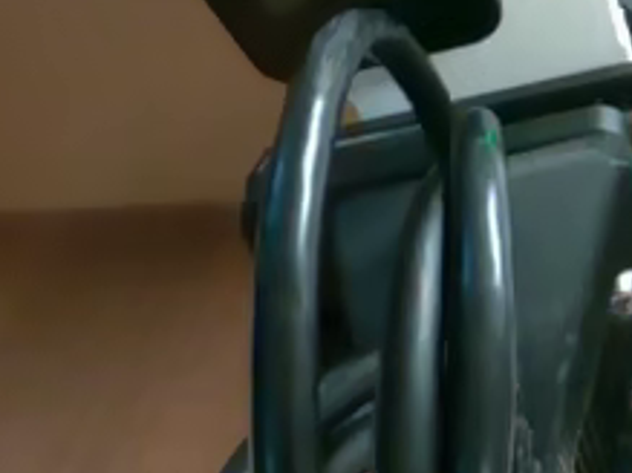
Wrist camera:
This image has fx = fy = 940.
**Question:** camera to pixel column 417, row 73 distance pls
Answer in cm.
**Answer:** Approximately 11.9 centimetres.

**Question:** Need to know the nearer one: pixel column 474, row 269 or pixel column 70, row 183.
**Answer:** Pixel column 474, row 269.

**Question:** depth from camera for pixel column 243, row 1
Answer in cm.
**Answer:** Approximately 15.6 centimetres.

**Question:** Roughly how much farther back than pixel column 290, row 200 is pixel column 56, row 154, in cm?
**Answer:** Approximately 92.7 centimetres.

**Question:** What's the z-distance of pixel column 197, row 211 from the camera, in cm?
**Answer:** Approximately 100.5 centimetres.

